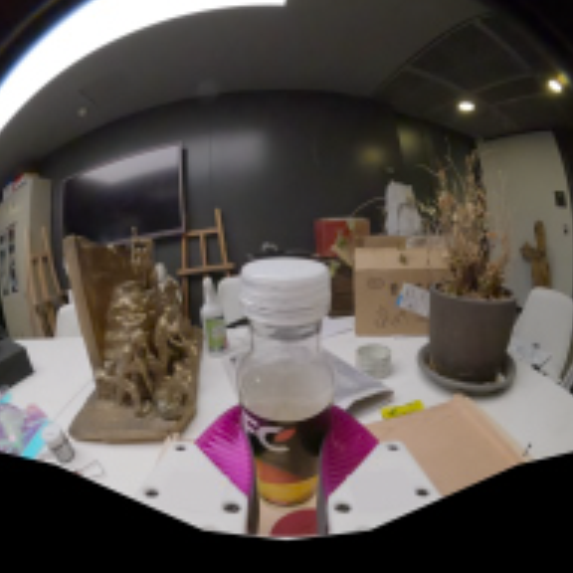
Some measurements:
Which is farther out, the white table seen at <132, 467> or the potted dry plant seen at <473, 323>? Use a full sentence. As for the white table seen at <132, 467> and the potted dry plant seen at <473, 323>, the farther away is the potted dry plant.
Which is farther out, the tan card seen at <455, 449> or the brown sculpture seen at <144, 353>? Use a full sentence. As for the tan card seen at <455, 449> and the brown sculpture seen at <144, 353>, the farther away is the brown sculpture.
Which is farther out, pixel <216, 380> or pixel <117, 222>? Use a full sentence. As for pixel <216, 380> and pixel <117, 222>, the farther away is pixel <117, 222>.
